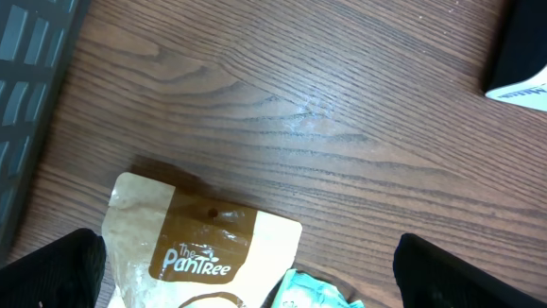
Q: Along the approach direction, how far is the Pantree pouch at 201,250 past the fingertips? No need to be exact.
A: 10 centimetres or so.
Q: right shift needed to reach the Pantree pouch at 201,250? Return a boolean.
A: False
